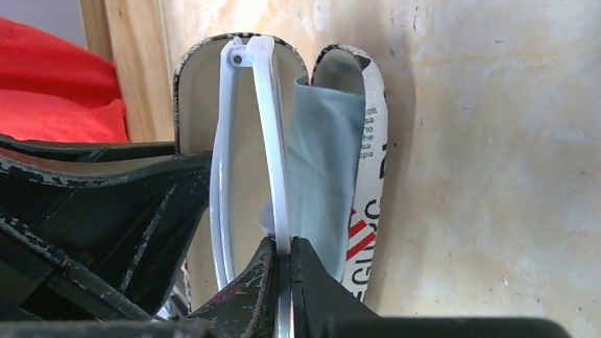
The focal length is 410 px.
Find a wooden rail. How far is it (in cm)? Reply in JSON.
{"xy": [123, 30], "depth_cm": 38.8}
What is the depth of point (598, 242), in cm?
10.8
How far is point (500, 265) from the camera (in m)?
0.135
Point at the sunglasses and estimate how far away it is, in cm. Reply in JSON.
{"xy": [274, 167], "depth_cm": 12.4}
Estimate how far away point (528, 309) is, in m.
0.128
